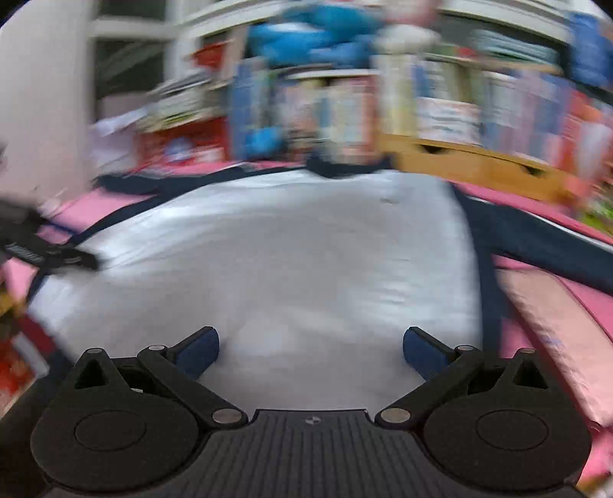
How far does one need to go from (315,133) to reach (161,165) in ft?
1.557

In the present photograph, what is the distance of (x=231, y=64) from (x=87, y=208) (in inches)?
19.34

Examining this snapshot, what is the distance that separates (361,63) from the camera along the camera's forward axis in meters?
0.542

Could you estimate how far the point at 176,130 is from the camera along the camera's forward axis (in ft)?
2.253

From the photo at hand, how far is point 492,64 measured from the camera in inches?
17.72

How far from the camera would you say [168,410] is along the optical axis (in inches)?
2.08

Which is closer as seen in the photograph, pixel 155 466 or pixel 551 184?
pixel 155 466

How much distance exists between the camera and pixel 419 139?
0.542 m

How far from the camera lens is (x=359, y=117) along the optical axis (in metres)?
0.593

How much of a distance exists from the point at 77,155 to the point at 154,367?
82.4 centimetres

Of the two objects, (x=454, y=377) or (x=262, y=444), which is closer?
(x=262, y=444)

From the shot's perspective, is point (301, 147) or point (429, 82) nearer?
point (429, 82)

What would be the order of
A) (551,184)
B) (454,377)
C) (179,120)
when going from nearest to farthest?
(454,377), (551,184), (179,120)

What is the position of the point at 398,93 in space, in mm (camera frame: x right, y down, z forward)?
(197, -395, 563)

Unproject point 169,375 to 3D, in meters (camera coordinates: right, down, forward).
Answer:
(-0.039, 0.030, 0.067)

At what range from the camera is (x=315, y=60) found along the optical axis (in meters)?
0.558

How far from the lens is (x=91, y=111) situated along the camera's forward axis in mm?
544

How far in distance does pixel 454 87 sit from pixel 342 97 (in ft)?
0.879

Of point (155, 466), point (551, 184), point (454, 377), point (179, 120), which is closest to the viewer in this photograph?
point (155, 466)

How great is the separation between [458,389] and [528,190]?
63.1cm

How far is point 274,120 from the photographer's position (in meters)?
0.643

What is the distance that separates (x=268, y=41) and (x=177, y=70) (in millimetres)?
477

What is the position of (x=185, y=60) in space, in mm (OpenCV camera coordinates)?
(-462, -739, 774)
